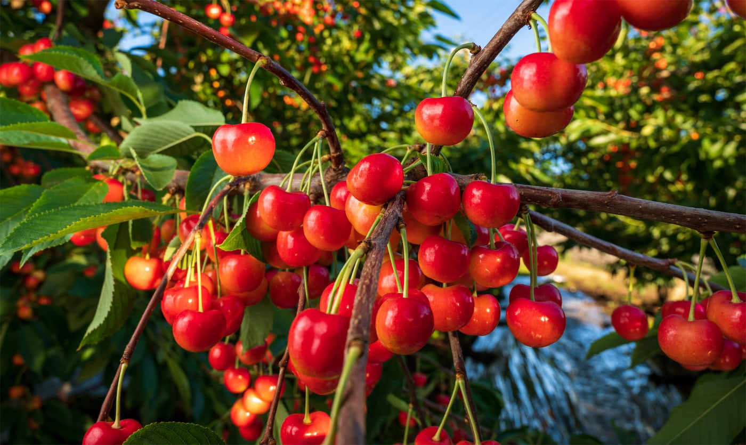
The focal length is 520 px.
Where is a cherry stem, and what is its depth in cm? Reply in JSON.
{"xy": [248, 87], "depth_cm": 18.5}
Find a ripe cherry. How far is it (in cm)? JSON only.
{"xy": [243, 148], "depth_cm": 19.1}
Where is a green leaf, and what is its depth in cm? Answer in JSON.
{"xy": [112, 290], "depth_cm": 25.8}
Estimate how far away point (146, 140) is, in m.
0.304
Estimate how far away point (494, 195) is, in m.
0.177
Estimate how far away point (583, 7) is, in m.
0.136
